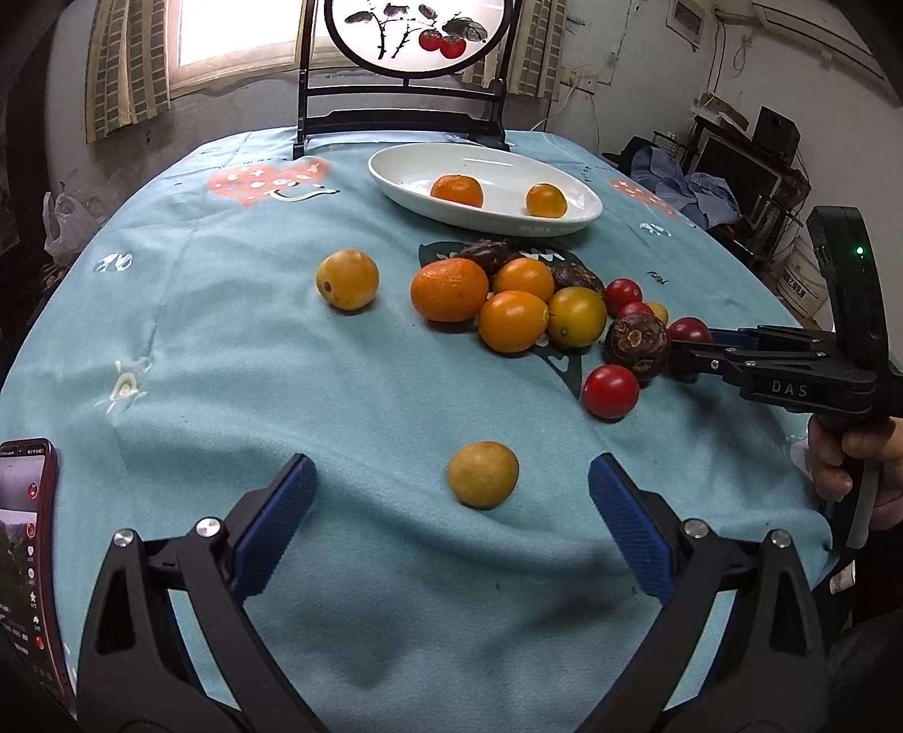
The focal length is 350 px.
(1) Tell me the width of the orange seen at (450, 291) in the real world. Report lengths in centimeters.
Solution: 4.4 cm wide.
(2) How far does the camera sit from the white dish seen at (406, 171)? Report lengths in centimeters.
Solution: Its depth is about 36.5 cm.
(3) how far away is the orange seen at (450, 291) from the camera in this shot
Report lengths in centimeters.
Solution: The orange seen at (450, 291) sits about 18.4 cm away.
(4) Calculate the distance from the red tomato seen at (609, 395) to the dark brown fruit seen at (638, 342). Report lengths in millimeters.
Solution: Around 48 mm.
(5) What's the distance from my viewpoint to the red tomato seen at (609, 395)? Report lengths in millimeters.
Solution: It's 162 mm away.
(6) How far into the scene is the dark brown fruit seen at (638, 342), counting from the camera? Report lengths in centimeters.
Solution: Approximately 18.5 cm.
